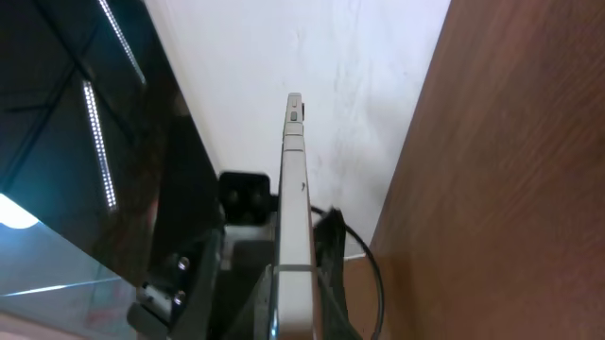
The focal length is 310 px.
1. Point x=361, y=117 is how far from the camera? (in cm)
55.5 centimetres
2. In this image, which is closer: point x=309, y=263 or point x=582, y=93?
point x=309, y=263
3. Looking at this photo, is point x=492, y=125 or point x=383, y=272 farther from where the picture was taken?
point x=383, y=272
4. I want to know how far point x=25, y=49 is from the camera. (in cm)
37.0 centimetres
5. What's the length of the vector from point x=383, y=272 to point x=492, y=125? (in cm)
63.4 centimetres
